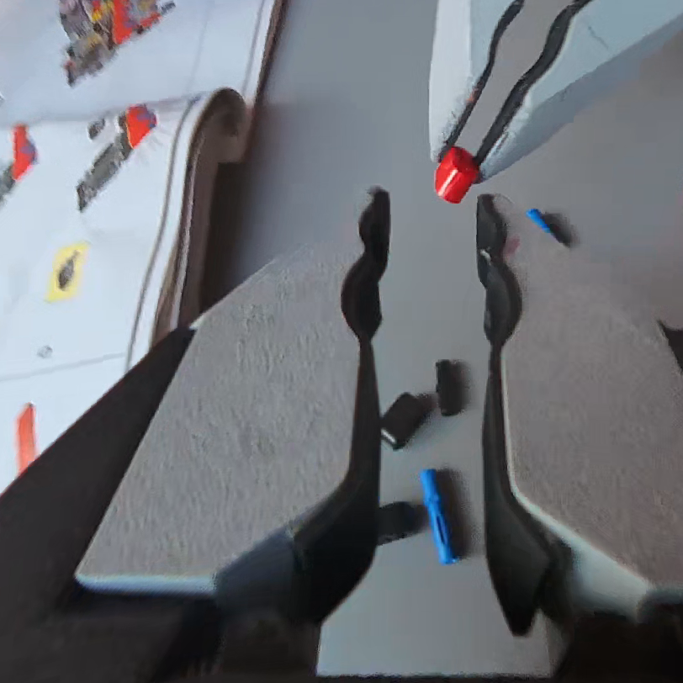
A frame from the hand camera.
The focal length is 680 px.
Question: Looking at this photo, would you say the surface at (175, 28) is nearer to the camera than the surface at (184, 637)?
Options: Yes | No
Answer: No

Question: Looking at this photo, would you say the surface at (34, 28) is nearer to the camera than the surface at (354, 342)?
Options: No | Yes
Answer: No

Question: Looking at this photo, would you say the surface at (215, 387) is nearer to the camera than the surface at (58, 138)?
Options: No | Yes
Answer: Yes

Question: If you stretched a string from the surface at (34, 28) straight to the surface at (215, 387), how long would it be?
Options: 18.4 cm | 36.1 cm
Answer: 36.1 cm

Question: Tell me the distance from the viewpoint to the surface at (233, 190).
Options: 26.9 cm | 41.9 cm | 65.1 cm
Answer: 26.9 cm

